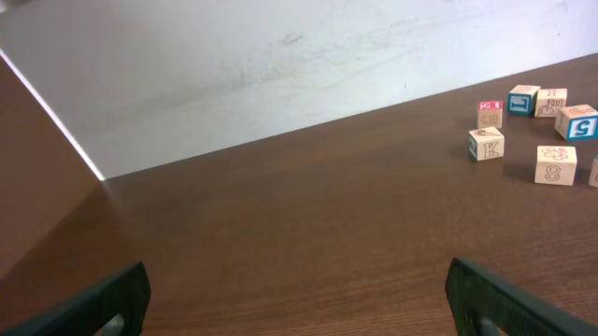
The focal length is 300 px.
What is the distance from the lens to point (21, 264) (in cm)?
49.4

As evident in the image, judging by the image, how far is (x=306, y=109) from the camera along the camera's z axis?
60.8cm

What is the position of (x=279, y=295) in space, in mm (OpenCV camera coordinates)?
(-20, 125, 299)

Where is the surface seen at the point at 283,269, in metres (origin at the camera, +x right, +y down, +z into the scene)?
(-0.018, 0.108, 0.326)

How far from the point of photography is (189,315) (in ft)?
1.015

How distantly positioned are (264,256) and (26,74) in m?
0.625

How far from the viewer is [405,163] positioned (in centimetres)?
42.4

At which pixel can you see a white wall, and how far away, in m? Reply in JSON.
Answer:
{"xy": [280, 75], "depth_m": 0.573}

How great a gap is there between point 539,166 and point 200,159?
577 mm

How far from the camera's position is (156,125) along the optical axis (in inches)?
25.00

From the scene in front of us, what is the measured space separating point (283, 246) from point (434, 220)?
170mm

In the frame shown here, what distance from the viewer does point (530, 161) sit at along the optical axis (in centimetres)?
35.6

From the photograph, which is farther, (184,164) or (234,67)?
(184,164)

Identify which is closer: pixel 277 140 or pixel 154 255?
pixel 154 255

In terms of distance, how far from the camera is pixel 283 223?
39.1 centimetres

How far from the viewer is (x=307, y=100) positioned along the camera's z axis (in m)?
0.598

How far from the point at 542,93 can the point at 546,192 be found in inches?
7.27

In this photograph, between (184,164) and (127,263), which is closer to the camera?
(127,263)
